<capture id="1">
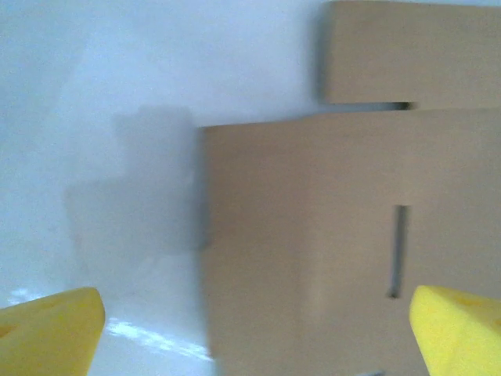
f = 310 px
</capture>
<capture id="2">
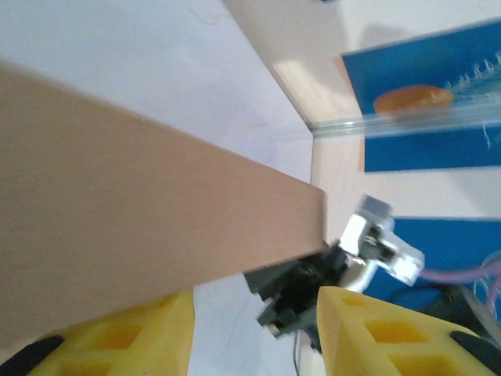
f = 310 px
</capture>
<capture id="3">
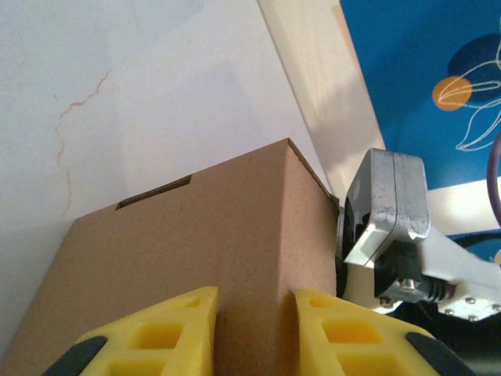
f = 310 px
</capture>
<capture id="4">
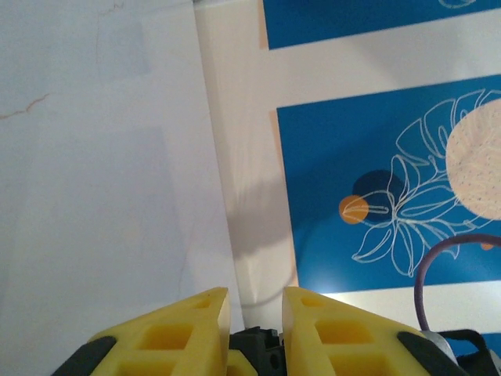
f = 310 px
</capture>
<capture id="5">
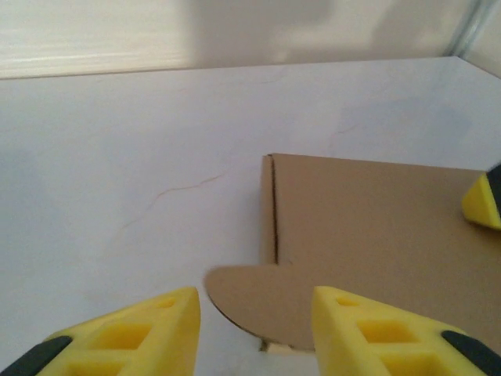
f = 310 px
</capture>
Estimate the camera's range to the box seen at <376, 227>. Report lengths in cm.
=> ~22.1cm
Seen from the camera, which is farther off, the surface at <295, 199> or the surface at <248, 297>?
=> The surface at <295, 199>
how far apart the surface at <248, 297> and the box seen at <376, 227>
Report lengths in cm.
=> ~11.4cm
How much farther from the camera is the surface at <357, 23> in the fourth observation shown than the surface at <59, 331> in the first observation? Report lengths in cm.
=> 50.3cm
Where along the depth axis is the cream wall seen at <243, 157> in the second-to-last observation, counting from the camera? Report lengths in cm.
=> ~65.7cm
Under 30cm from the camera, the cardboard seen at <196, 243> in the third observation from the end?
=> Yes
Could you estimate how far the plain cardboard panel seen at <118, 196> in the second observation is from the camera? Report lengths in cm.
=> ~6.9cm
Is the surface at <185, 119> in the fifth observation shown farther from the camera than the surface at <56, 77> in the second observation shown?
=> Yes
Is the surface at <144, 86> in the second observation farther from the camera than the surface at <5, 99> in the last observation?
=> No
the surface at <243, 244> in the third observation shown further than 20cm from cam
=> No
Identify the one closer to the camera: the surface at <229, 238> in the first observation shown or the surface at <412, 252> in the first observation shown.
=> The surface at <229, 238> in the first observation shown
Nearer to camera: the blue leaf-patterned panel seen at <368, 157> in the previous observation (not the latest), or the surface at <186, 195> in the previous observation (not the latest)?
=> The surface at <186, 195> in the previous observation (not the latest)
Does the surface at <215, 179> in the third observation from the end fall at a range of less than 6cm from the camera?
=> No
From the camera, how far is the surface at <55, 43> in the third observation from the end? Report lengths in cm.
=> ~21.3cm
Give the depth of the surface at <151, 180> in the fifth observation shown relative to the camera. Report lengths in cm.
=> ~33.0cm
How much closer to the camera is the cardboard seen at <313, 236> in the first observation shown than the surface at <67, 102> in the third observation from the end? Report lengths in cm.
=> 4.8cm
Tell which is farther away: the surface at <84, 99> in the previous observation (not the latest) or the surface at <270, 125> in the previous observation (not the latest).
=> The surface at <270, 125> in the previous observation (not the latest)
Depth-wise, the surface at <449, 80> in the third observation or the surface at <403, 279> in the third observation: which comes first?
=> The surface at <403, 279> in the third observation
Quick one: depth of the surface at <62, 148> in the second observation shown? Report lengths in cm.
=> ~5.9cm
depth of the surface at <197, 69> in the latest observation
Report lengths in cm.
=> ~53.5cm
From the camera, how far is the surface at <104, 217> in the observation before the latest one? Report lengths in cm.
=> ~24.3cm
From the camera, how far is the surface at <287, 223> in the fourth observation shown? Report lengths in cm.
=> ~67.7cm
